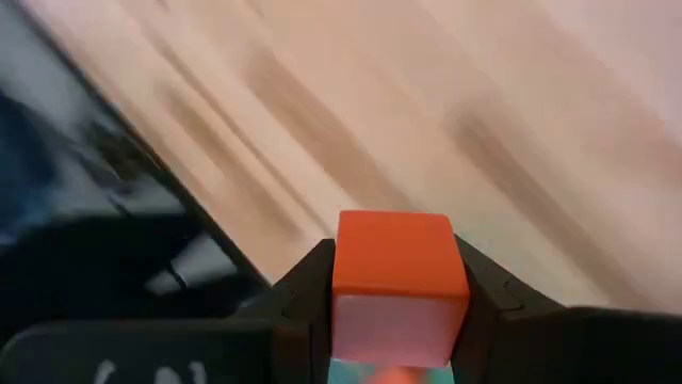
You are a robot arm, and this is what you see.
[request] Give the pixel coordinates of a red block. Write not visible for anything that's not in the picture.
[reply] (400, 267)
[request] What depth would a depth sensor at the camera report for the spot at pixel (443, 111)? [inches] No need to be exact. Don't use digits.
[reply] Nine inches
